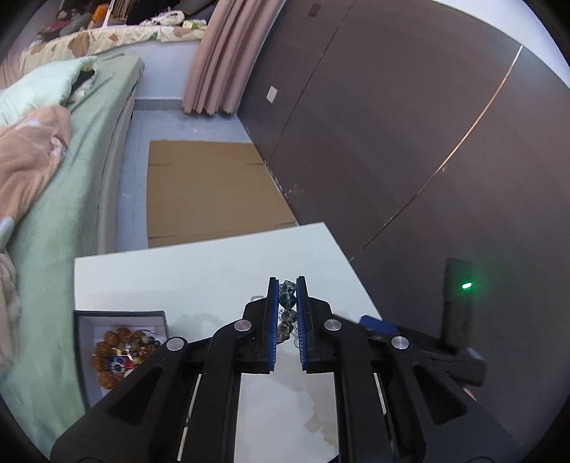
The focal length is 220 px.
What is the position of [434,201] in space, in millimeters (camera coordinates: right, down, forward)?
(447, -80, 543)

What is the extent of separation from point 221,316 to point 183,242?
614 millimetres

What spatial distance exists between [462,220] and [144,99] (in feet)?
6.20

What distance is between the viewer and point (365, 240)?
2.544ft

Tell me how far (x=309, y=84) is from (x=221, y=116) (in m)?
0.88

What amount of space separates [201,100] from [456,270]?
1624mm

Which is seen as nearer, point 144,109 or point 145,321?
point 145,321

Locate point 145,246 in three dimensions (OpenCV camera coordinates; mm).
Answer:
(-520, 69, 696)

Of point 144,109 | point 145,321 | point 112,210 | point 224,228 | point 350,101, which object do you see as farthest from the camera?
point 144,109

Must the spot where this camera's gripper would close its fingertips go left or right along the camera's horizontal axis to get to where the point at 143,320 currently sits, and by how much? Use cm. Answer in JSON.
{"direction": "left", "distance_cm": 14.3}

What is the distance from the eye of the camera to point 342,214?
0.86 m

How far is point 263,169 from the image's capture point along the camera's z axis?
1265 mm

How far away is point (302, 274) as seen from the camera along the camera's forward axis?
34.4cm

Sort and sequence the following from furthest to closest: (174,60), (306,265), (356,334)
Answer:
(174,60) → (306,265) → (356,334)

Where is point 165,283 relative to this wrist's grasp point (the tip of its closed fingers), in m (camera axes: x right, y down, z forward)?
(-0.154, 0.036, 0.116)

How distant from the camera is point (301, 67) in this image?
0.93 metres

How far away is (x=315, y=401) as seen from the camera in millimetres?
219

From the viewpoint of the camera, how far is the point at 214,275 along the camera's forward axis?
285 mm

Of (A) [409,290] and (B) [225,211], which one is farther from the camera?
(B) [225,211]

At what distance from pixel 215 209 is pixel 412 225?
786 millimetres

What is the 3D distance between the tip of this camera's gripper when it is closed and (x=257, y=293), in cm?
17.7

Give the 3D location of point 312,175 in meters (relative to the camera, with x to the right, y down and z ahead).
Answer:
(0.127, -0.243, 0.974)

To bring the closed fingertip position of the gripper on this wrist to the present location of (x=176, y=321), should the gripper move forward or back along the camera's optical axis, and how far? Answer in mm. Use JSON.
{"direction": "forward", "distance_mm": 93}

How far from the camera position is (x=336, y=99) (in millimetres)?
794

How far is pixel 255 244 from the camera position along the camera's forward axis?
346 millimetres

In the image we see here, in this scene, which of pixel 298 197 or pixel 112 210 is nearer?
pixel 112 210

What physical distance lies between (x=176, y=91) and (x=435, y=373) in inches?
70.85
